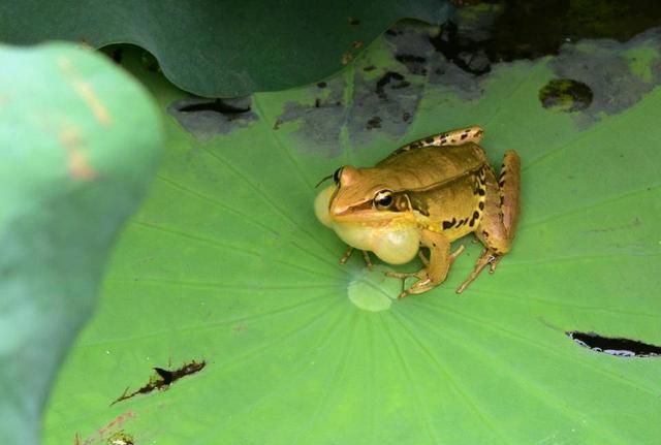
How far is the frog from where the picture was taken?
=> I'd say 291 mm.
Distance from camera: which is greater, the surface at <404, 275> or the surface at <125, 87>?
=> That would be the surface at <404, 275>.
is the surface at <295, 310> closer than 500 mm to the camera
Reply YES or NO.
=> YES
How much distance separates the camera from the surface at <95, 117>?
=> Estimated at 173 mm.
